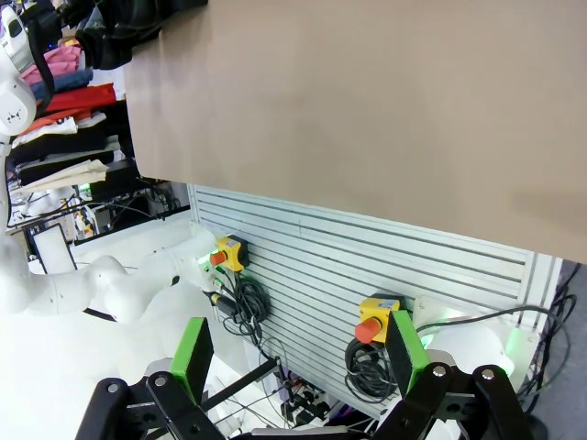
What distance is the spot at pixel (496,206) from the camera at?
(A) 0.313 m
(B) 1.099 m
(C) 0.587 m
A
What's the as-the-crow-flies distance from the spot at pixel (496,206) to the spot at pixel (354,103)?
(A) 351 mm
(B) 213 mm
B
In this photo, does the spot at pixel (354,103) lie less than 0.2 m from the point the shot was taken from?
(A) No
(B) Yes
A
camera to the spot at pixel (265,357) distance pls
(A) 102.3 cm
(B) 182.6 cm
A
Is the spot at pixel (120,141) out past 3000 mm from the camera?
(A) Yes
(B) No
B
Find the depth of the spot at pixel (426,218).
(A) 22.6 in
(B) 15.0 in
B
